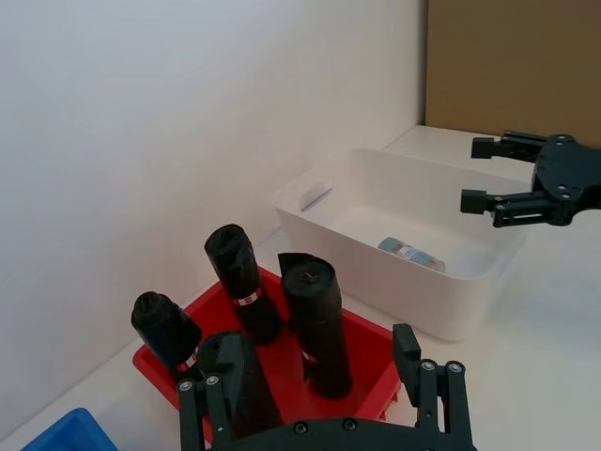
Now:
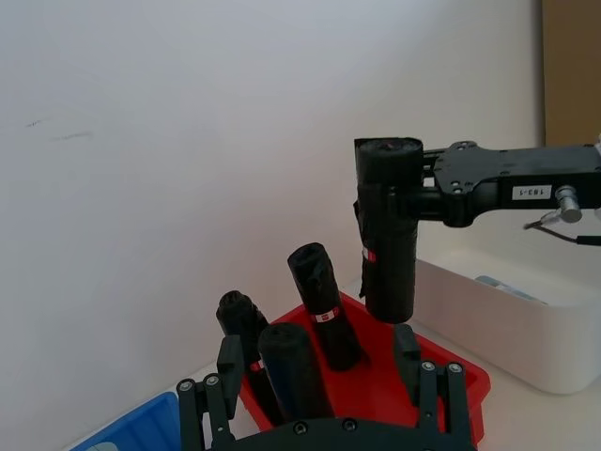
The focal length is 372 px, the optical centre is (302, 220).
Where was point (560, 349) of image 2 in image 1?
[459, 309]
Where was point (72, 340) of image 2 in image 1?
out of view
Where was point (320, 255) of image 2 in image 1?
[241, 240]
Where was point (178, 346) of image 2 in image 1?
[74, 344]
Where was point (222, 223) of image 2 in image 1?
[112, 201]
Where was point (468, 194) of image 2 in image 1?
moved
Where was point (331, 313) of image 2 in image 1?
[254, 295]
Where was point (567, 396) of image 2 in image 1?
[457, 339]
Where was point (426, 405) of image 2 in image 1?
on the gripper
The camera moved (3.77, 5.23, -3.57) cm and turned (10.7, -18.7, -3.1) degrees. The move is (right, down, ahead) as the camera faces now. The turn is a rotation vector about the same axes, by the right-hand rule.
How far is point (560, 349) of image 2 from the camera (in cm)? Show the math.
Match in image 1: (459, 309)
Lens distortion: small
With the camera's turn undone = (459, 309) rotated by (-10.7, 18.7, 3.1) degrees = (645, 435)
Shift in y = 435 - 349 = 86 px
Pixels from centre = 435 - 220 = 215 px
Depth = (focal length · move down - pixels from centre · move ahead) / shift = (372 · 5.23 - 215 · (-3.57)) / 86 = (1945.56 - (-767.55)) / 86 = 2713.11 / 86 = 31.5 cm
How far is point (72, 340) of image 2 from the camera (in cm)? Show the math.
Match in image 1: out of view, so can't triangulate
Depth ≈ 44.8 cm
